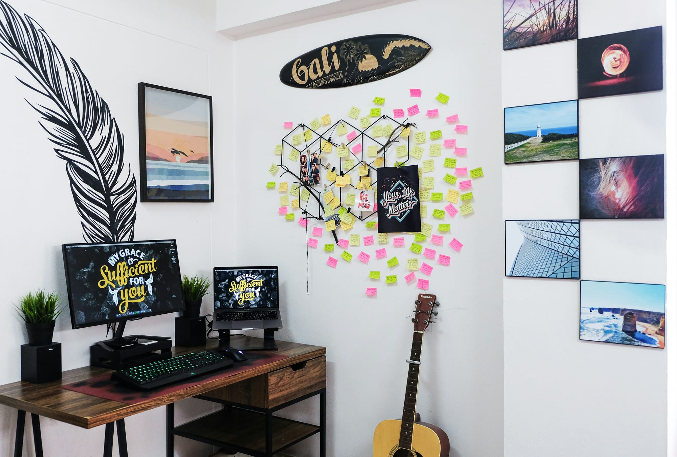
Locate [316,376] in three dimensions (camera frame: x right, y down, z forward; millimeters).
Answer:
(-113, 767, 2723)

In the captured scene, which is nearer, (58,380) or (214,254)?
(58,380)

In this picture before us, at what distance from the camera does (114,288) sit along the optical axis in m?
2.34

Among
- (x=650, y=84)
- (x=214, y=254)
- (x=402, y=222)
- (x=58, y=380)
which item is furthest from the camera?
(x=214, y=254)

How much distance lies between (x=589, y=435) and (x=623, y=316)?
18.1 inches

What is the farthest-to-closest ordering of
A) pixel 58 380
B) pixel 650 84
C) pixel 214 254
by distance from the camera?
pixel 214 254
pixel 58 380
pixel 650 84

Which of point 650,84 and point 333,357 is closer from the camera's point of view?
point 650,84

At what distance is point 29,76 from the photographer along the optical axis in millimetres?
2248

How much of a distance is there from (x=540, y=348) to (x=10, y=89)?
94.2 inches

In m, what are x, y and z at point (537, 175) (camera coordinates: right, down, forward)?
(0.77, -0.21, 2.05)

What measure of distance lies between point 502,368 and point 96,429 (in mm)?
1917

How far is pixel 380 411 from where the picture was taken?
106 inches

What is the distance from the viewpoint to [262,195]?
123 inches

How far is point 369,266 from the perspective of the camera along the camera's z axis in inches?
108

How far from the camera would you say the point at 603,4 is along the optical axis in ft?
6.27

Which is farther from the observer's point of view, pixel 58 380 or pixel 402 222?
pixel 402 222

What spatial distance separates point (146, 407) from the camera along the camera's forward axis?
1.88 meters

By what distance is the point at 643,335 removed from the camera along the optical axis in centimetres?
183

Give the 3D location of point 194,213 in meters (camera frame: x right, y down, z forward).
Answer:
(-0.82, -0.09, 2.99)

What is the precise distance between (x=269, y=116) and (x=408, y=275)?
1261mm

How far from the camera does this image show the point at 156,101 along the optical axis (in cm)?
275

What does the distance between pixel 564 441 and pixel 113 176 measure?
2.30 meters

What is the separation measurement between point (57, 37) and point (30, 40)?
118 millimetres
